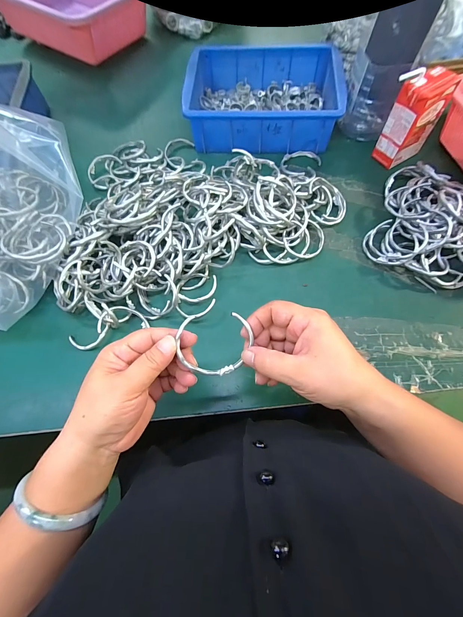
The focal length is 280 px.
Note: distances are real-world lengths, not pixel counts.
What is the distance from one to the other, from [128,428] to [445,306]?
0.392m

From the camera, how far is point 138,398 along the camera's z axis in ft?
0.709

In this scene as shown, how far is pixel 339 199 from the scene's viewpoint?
414 mm

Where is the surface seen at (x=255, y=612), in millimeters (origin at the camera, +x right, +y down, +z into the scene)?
(10, 133, 122)

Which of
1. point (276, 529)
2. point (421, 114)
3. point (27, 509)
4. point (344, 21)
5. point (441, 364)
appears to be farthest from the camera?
point (344, 21)

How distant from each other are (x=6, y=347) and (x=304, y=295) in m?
0.388

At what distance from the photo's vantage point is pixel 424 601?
0.413 feet

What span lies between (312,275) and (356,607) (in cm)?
31.7

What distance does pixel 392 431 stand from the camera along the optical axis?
0.212m

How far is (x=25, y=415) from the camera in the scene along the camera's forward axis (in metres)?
0.323

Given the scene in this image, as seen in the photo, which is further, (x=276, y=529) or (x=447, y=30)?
(x=447, y=30)

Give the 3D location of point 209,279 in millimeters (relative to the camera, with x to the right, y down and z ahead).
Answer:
(-29, -39, 376)

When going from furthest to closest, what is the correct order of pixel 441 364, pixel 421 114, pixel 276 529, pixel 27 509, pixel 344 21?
1. pixel 344 21
2. pixel 421 114
3. pixel 441 364
4. pixel 27 509
5. pixel 276 529

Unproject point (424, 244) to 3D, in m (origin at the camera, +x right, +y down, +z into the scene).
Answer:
(0.241, -0.080, 0.349)

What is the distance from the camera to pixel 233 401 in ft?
1.065

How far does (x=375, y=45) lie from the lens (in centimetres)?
40.2

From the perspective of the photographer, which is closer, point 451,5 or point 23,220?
point 23,220

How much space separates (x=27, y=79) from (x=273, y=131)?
1.375 ft

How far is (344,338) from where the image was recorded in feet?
0.731

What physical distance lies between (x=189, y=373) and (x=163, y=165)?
1.209ft

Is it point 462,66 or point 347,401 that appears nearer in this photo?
point 347,401

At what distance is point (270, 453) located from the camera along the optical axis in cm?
21.3

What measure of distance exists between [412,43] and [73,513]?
0.656 metres
